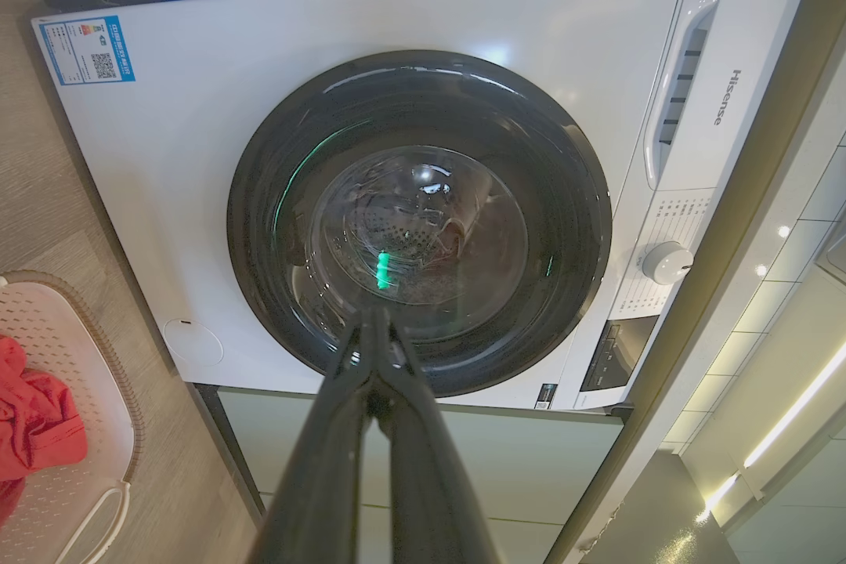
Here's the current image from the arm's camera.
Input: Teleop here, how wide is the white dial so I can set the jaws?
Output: Looks like 6 cm.
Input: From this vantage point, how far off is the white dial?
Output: 47 cm from the camera.
